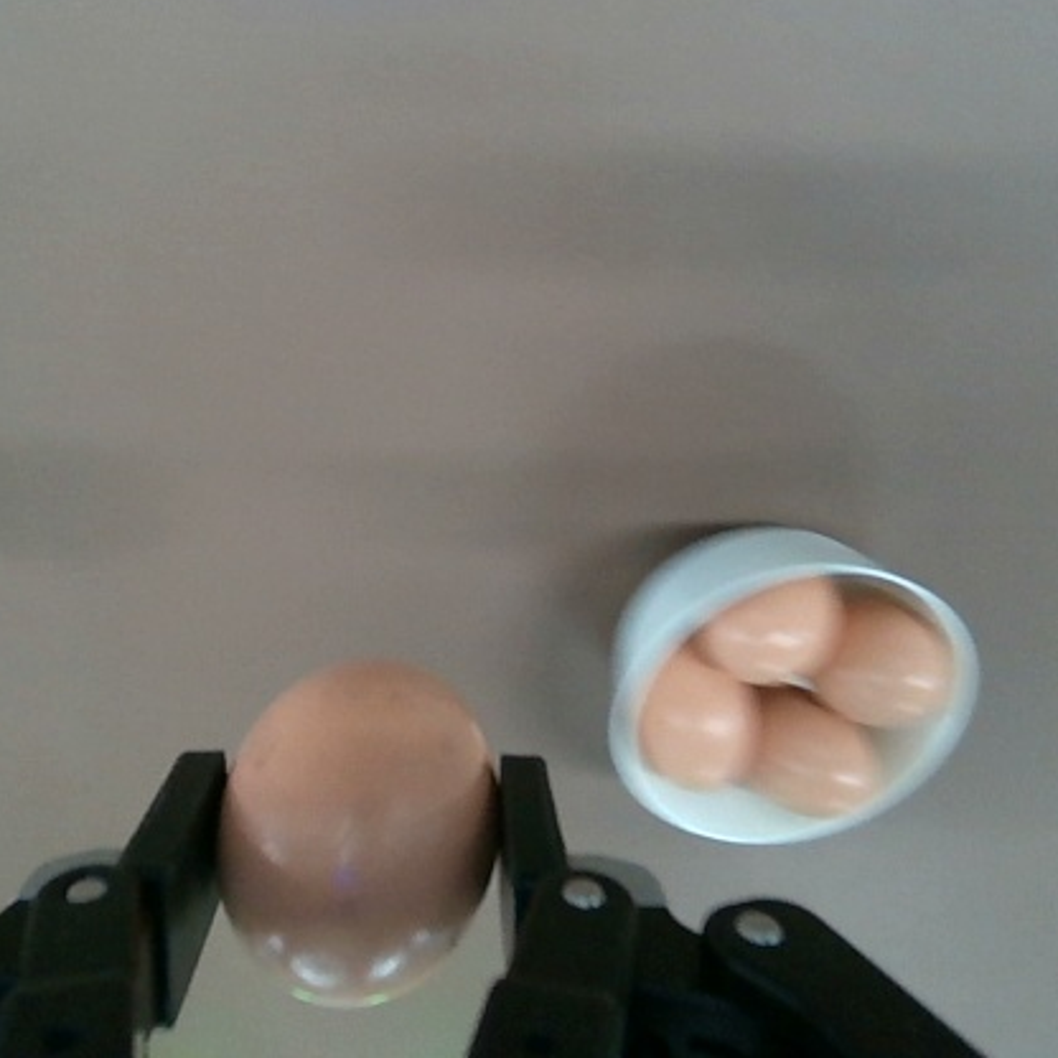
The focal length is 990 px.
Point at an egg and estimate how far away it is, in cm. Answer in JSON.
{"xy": [359, 804], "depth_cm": 14.0}
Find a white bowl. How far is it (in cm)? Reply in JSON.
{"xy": [738, 563], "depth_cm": 32.0}
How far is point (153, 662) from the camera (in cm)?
35.3
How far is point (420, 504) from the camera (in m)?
0.332
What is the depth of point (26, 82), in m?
0.267
